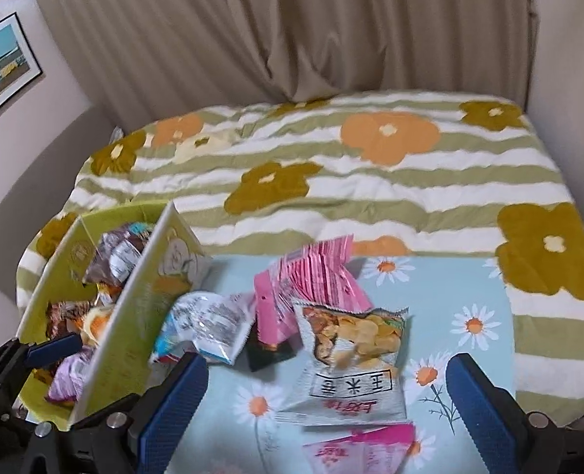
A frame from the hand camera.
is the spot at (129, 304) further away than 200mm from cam Yes
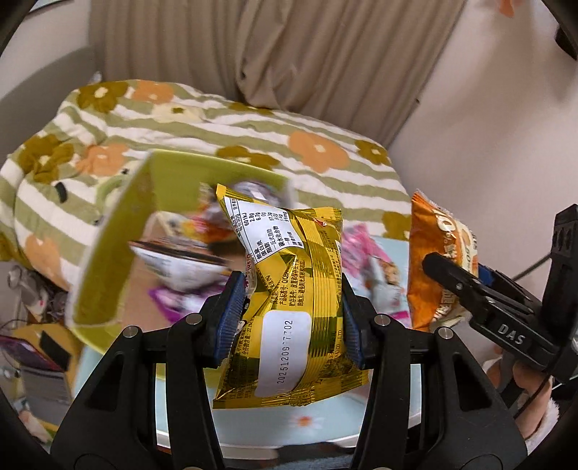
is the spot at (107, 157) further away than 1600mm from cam No
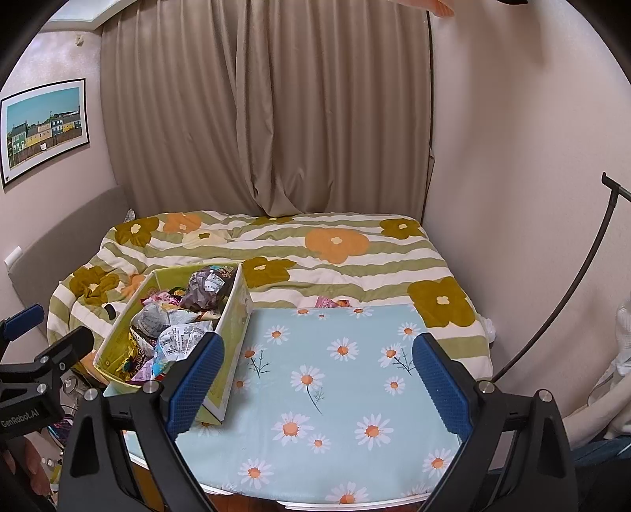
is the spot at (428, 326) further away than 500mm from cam Yes
